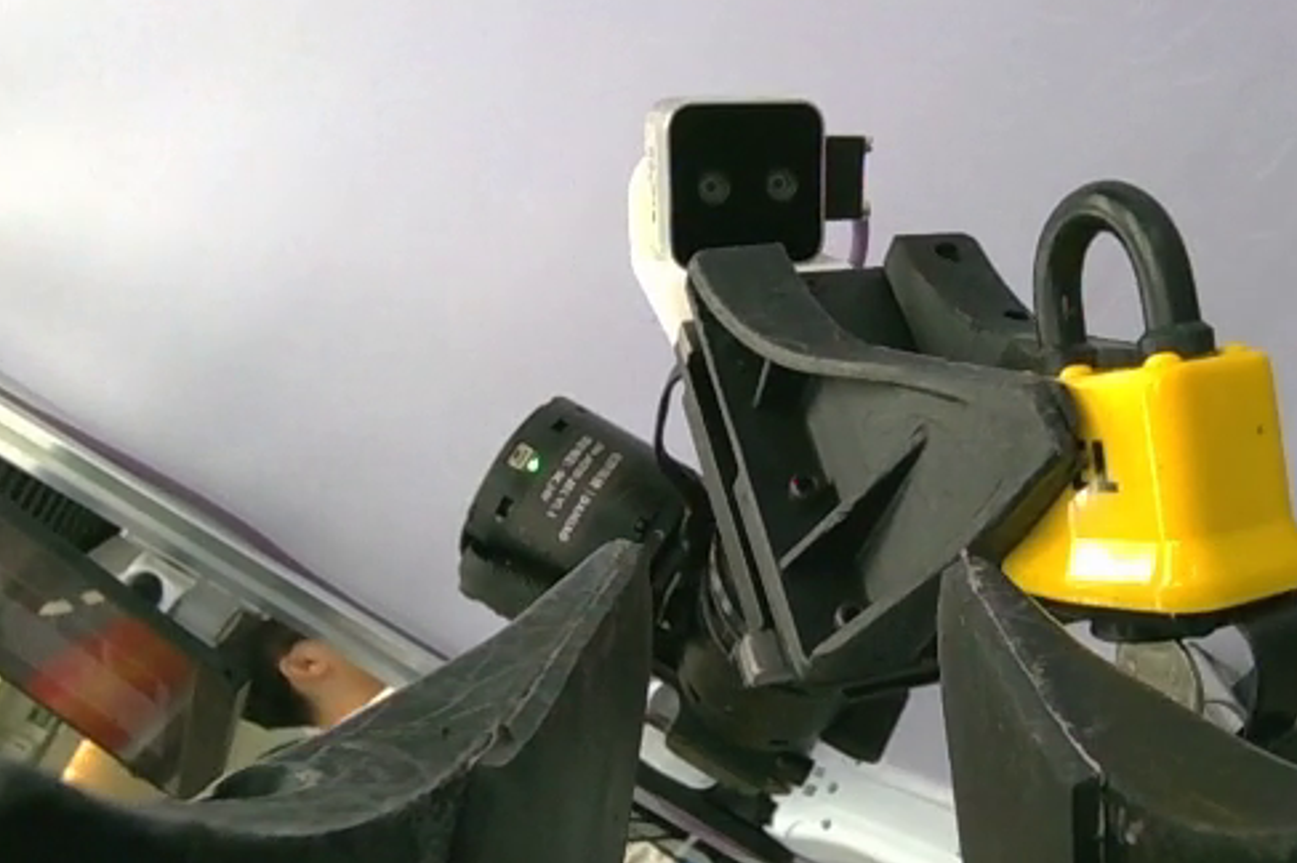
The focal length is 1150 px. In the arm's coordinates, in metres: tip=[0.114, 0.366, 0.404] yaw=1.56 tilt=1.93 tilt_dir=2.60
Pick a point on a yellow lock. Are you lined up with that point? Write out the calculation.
Yellow lock: at (1173, 539)
Going straight down, the gripper lands: below the image
Error right in the image: about 0.034 m
Error up in the image: about 0.005 m
Image right, in the arm's axes = (cos(yaw), sin(yaw)) = (cos(1.56), sin(1.56)) = (0.011, 1.000)
Image up, in the arm's axes = (-sin(yaw), cos(yaw)) = (-1.000, 0.011)
Move = error right * image right + error up * image up = 0.034 * (0.011, 1.000) + 0.005 * (-1.000, 0.011) = (-0.005, 0.034) m
Target = tip + move = (0.114, 0.366) + (-0.005, 0.034) = (0.109, 0.400) m
Distance to move = sqrt((-0.005)^2 + 0.034^2) = 0.034 m
Lined up (within 0.02 m)? 0.034 >= 0.02, so no
